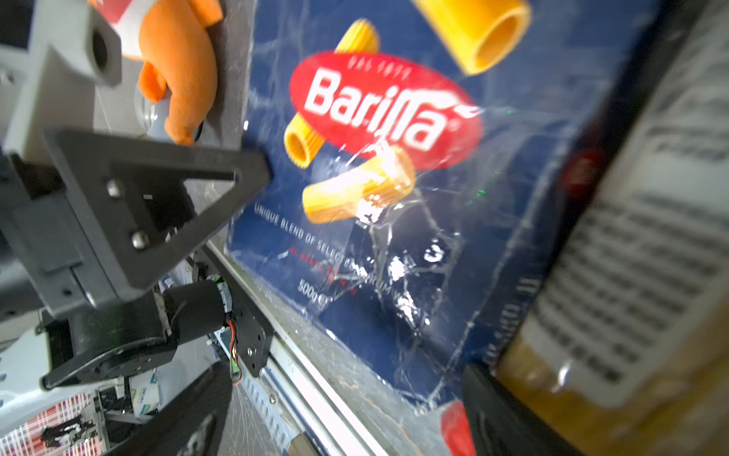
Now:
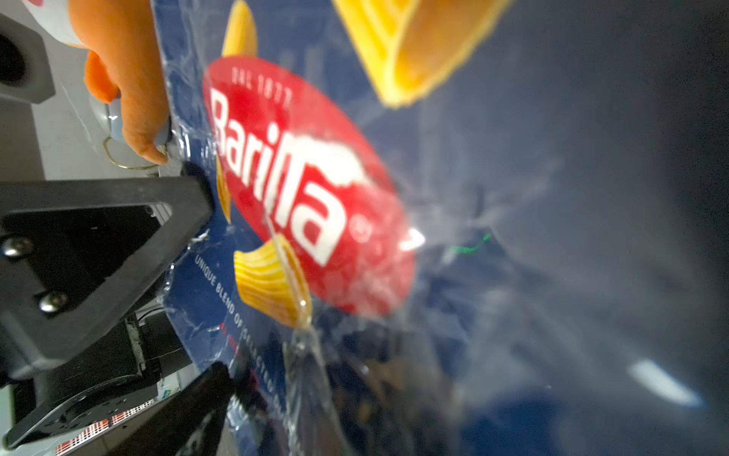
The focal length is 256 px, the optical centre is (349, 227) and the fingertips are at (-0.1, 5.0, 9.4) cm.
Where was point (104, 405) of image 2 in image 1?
[135, 361]
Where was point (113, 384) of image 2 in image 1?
[144, 344]
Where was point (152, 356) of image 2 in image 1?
[173, 323]
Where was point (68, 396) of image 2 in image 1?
[109, 348]
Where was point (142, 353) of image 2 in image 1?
[168, 320]
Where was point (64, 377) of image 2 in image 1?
[106, 331]
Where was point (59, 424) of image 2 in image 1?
[92, 373]
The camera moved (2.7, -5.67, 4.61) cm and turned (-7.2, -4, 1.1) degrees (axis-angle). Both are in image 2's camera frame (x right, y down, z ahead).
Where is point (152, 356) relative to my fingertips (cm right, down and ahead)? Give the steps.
Match in image 1: (173, 323)
Lens distortion: small
Without the rotation = (173, 323) rotated by (7.2, 4, -1.1) degrees = (205, 287)
Parallax in y = 287 − 356 = -69 px
Pixels from centre = 287 − 227 = 60 px
Depth = (focal length × move down − pixels from centre × move ahead) / parallax = (256 × (-5.67) − 60 × 4.61) / (-69) = (-1451.52 − 276.6) / (-69) = -1728.12 / (-69) = 25.0 cm
Right of the camera ≈ -19.2 cm
Down from the camera ≈ 11.8 cm
From the fingertips = (right, down, depth) − fingertips = (-19.2, 11.8, 25.0) − (-0.1, 5.0, 9.4) = (-19.1, 6.8, 15.6) cm
Between the fingers? no
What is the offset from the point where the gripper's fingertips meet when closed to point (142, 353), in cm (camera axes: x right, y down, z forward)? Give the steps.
Match in image 1: (168, 320)
Lens distortion: small
Without the rotation = (168, 320) rotated by (7.2, 4, -1.1) degrees = (201, 285)
Parallax in y = 285 − 353 = -68 px
Pixels from centre = 285 − 227 = 58 px
Depth = (focal length × move down − pixels from centre × move ahead) / parallax = (256 × (-5.67) − 58 × 4.61) / (-68) = (-1451.52 − 267.38) / (-68) = -1718.9 / (-68) = 25.3 cm
Right of the camera ≈ -20.4 cm
Down from the camera ≈ 11.6 cm
From the fingertips = (right, down, depth) − fingertips = (-20.4, 11.6, 25.3) − (-0.1, 5.0, 9.4) = (-20.3, 6.6, 15.9) cm
Between the fingers? no
